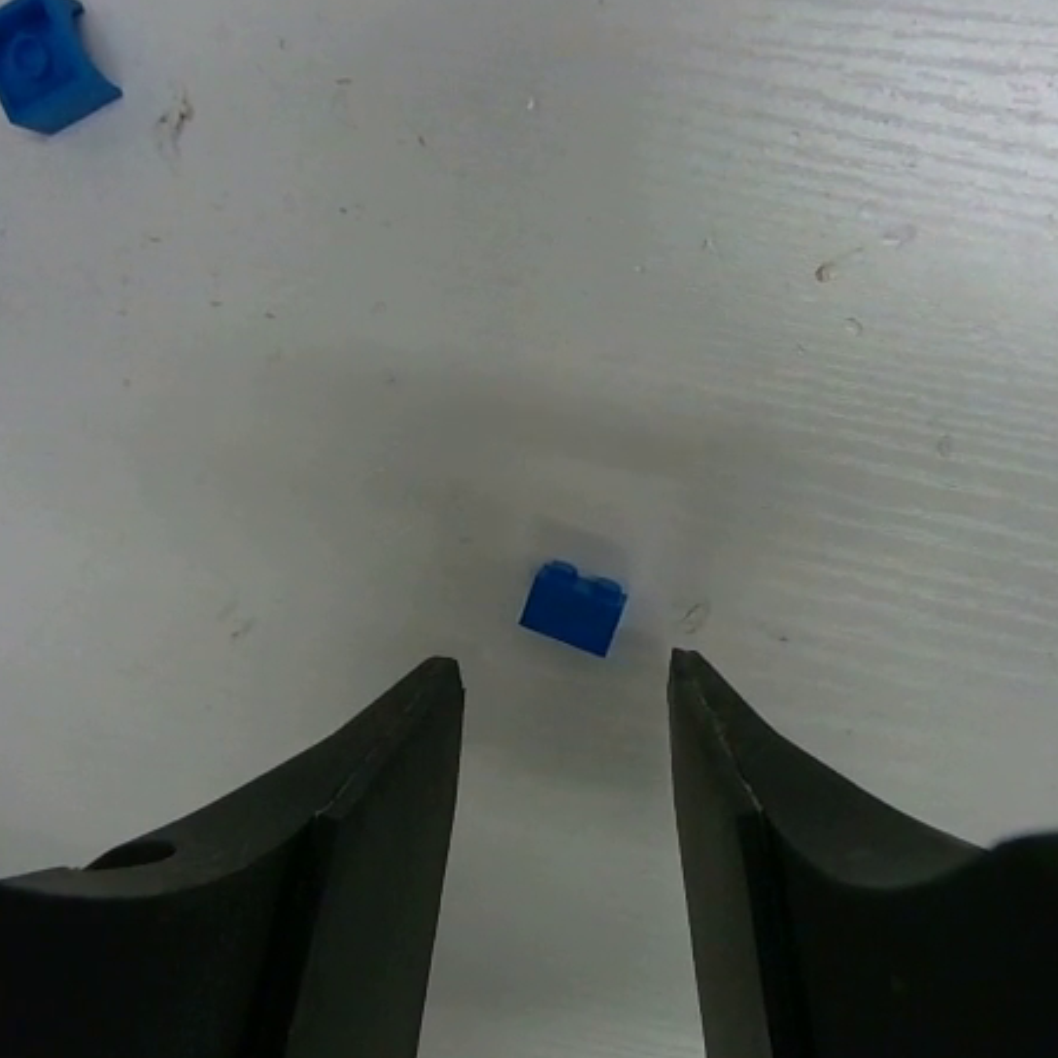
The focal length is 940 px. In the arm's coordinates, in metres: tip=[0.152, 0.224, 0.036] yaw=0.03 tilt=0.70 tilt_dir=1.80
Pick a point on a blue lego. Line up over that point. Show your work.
Blue lego: pixel (573, 609)
Going straight down, the gripper lands at: (575, 656)
Offset right in the picture ≈ 0.000 m
Offset up in the picture ≈ 0.009 m
Picture right, in the arm's axes = (cos(yaw), sin(yaw)) = (cos(0.03), sin(0.03)) = (1.000, 0.030)
Picture up, in the arm's axes = (-sin(yaw), cos(yaw)) = (-0.030, 1.000)
Move = offset right × picture right + offset up × picture up = 0.000 × (1.000, 0.030) + 0.009 × (-0.030, 1.000) = (0.000, 0.009) m
New position = tip + move = (0.152, 0.224) + (0.000, 0.009) = (0.152, 0.233) m
Length of the move = √(0.000² + 0.009²) = 0.009 m
Lined up before the move (within 0.02 m)? 0.009 < 0.02, so yes
